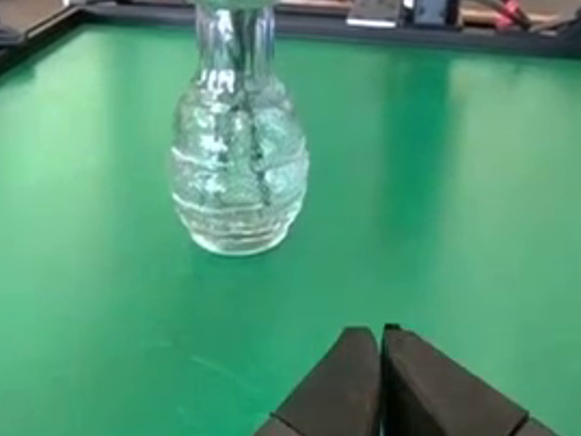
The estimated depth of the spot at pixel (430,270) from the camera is 36.4 cm.
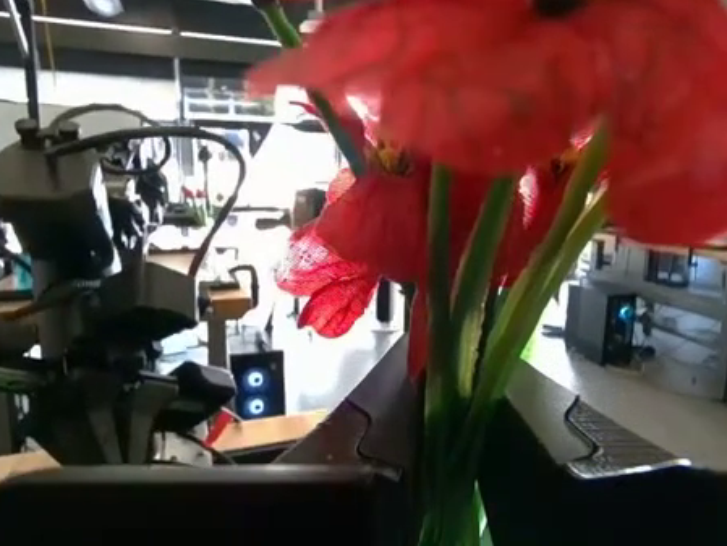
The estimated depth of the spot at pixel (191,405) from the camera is 39.4 cm.
